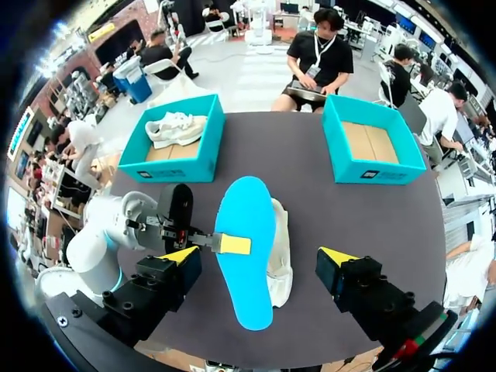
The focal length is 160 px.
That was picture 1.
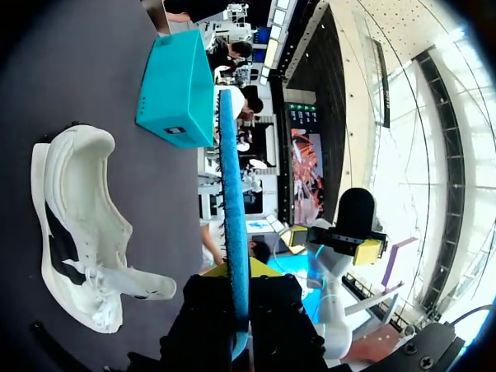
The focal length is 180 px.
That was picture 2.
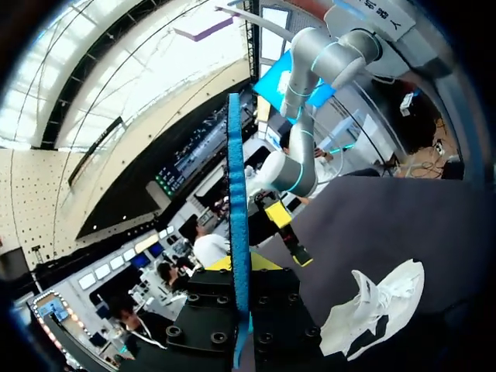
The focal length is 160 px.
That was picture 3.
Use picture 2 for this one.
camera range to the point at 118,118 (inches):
10.4
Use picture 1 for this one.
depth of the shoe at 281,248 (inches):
13.9
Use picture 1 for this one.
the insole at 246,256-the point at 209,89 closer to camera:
insole at 246,256
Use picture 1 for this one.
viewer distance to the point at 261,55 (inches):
93.0
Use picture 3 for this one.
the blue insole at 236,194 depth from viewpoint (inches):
2.7
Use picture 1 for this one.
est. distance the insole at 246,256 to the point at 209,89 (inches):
96.6
